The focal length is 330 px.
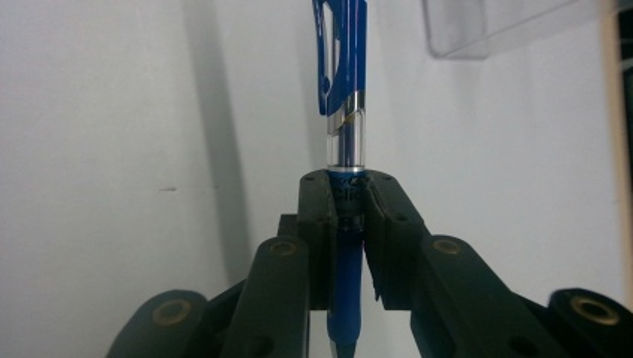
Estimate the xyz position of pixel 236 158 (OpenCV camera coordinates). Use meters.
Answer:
(-0.035, -0.009, 0.142)

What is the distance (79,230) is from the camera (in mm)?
116

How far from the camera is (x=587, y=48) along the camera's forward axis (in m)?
0.284

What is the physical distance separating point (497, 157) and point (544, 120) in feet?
0.216

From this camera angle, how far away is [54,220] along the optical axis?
0.113m

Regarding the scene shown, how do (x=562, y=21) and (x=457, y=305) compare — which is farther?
(x=562, y=21)

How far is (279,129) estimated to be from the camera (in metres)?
0.152

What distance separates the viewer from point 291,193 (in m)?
0.154

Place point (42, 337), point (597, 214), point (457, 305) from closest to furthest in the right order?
point (457, 305) < point (42, 337) < point (597, 214)

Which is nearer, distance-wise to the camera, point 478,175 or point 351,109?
point 351,109

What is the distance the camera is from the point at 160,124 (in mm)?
128

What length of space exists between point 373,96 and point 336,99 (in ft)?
0.332

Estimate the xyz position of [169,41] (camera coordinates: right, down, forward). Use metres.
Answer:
(-0.059, -0.056, 0.130)

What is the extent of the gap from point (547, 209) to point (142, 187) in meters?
0.280

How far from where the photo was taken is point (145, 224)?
126 mm

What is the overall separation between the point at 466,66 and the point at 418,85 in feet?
0.153

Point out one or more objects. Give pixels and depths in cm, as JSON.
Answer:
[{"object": "blue pen", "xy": [342, 73], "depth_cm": 8.0}]

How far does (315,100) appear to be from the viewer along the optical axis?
0.527ft
